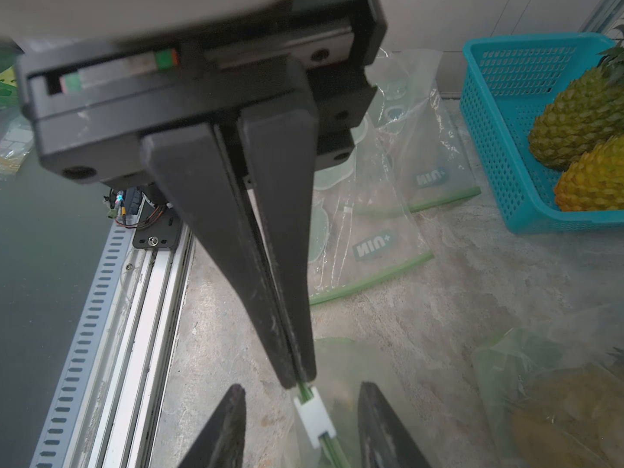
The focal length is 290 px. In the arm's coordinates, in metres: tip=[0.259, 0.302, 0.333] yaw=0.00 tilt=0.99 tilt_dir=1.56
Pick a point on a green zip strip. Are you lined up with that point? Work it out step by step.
Green zip strip: pixel (392, 271)
Where the gripper would land if it went straight down: (298, 408)
Offset right in the picture ~ 0.142 m
Offset up in the picture ~ 0.168 m
Picture right, in the arm's axes = (cos(yaw), sin(yaw)) = (cos(0.00), sin(0.00)) = (1.000, 0.000)
Picture up, in the arm's axes = (-sin(yaw), cos(yaw)) = (0.000, 1.000)
Move = offset right * picture right + offset up * picture up = 0.142 * (1.000, 0.000) + 0.168 * (0.000, 1.000) = (0.142, 0.168) m
New position = tip + move = (0.259, 0.302) + (0.142, 0.168) = (0.401, 0.470) m
Length of the move = sqrt(0.142**2 + 0.168**2) = 0.220 m
Lined up (within 0.02 m)? 0.220 >= 0.02, so no
